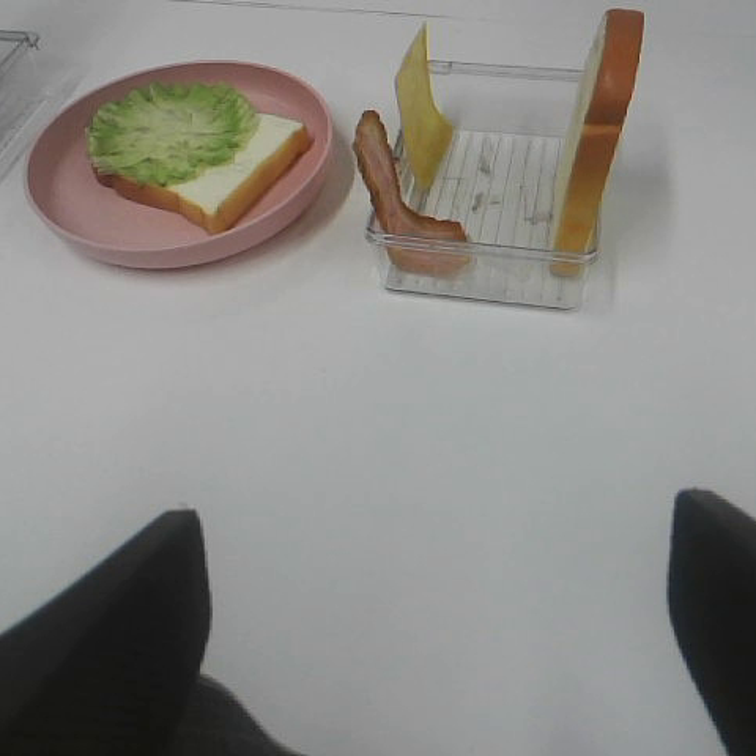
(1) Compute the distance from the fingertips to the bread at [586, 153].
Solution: 33.7 centimetres
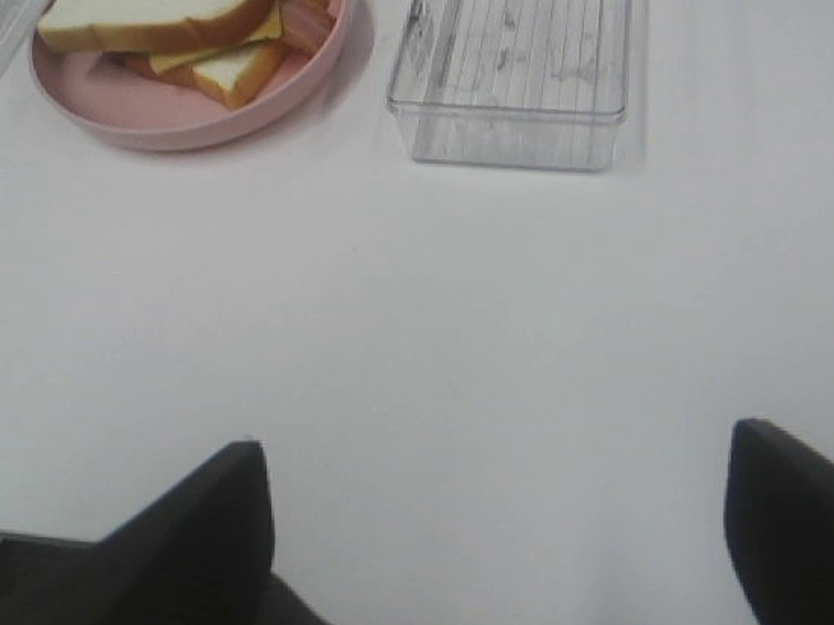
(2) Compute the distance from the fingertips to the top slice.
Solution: 44.3 centimetres
